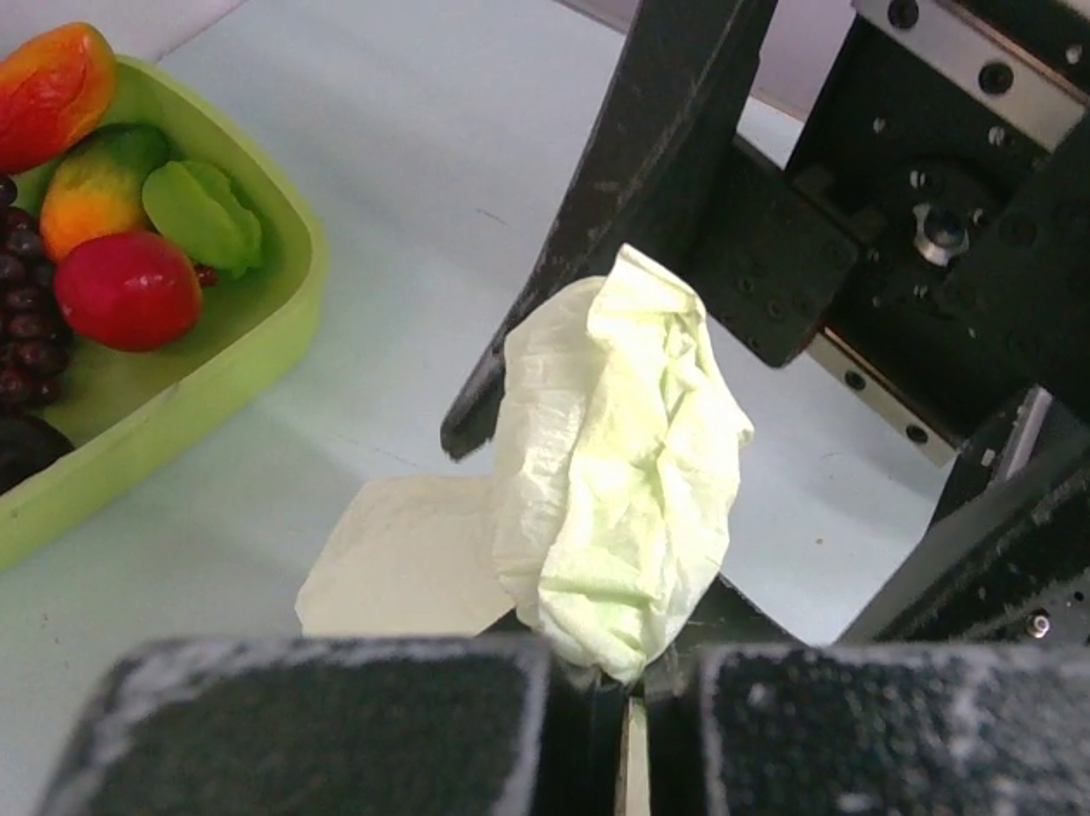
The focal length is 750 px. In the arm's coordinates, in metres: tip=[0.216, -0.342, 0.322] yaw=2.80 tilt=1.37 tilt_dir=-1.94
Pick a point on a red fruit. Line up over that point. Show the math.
Red fruit: at (127, 286)
Spot straight below the gripper: (642, 512)
Error right in the picture ≈ -0.281 m
Error up in the picture ≈ 0.222 m
Picture right, in the arm's axes = (cos(yaw), sin(yaw)) = (cos(2.80), sin(2.80)) = (-0.942, 0.335)
Picture up, in the arm's axes = (-sin(yaw), cos(yaw)) = (-0.335, -0.942)
Move = error right × picture right + error up × picture up = -0.281 × (-0.942, 0.335) + 0.222 × (-0.335, -0.942) = (0.190, -0.303) m
Target = tip + move = (0.216, -0.342) + (0.190, -0.303) = (0.406, -0.645) m
Distance to move = √(0.190² + (-0.303)²) = 0.358 m
Lined up already (within 0.02 m)? 0.358 ≥ 0.02, so no
